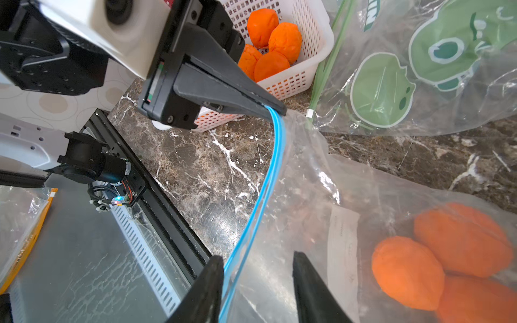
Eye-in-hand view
Input: If a tool sits on the right side of the green label near 383,90 in the camera's view and pushes it sideways, will the green label near 383,90 move away from the gripper?
Output: no
Input: Cropping away the upper part of the picture bit by bit, which of the orange near 406,267 or the green label near 383,90 is the last to remain?
Output: the orange
Input: Which side of the orange near 406,267 do I put my fingers on to slide it closer to the gripper, left or right, in the camera view?
Output: right
